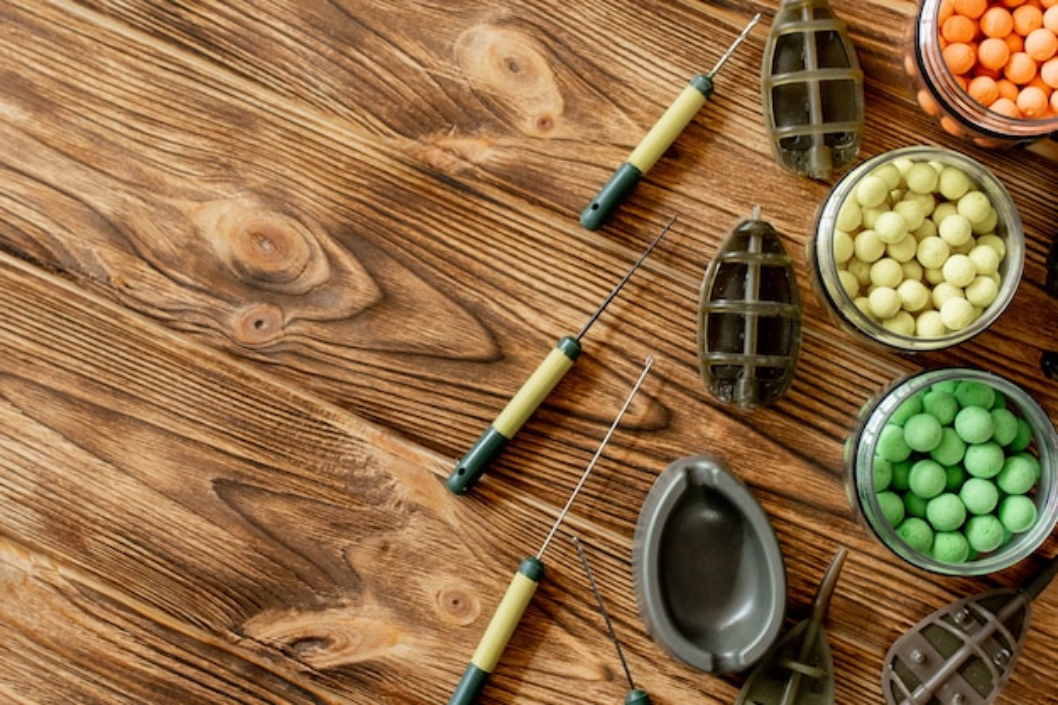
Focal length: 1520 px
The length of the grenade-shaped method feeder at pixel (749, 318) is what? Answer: About 2.2 inches.
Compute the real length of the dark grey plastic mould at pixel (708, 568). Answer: close to 2.4 inches
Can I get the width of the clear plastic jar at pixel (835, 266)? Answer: roughly 2.4 inches
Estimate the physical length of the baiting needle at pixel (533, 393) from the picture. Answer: About 4.0 inches.
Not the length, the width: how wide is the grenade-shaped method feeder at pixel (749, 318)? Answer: I'd estimate 1.1 inches.
